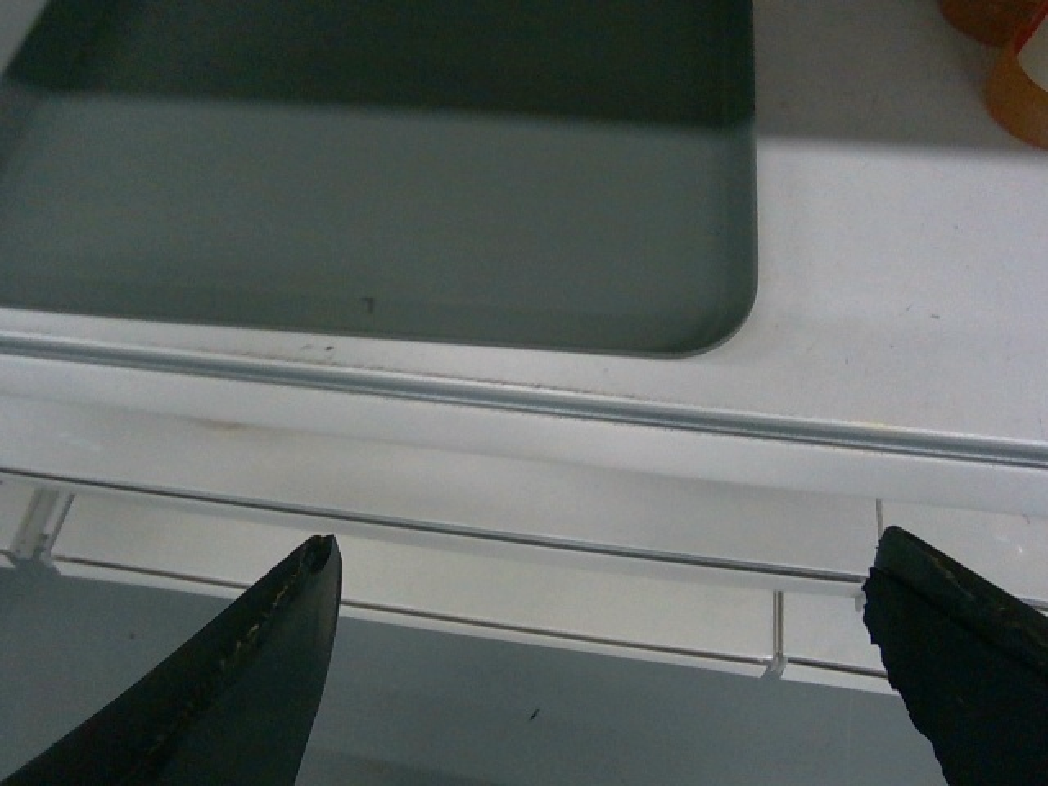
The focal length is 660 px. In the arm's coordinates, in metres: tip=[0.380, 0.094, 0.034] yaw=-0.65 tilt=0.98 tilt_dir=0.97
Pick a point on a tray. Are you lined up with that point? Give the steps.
Tray: pixel (379, 197)
Going straight down, the gripper lands at: (593, 637)
Error right in the picture ≈ -0.089 m
Error up in the picture ≈ 0.180 m
Picture right, in the arm's axes = (cos(yaw), sin(yaw)) = (cos(-0.65), sin(-0.65)) = (0.796, -0.605)
Picture up, in the arm's axes = (-sin(yaw), cos(yaw)) = (0.605, 0.796)
Move = error right × picture right + error up × picture up = -0.089 × (0.796, -0.605) + 0.180 × (0.605, 0.796) = (0.038, 0.197) m
Target = tip + move = (0.380, 0.094) + (0.038, 0.197) = (0.418, 0.291) m
Distance to move = √(0.038² + 0.197²) = 0.201 m
Lined up (within 0.02 m)? 0.201 ≥ 0.02, so no
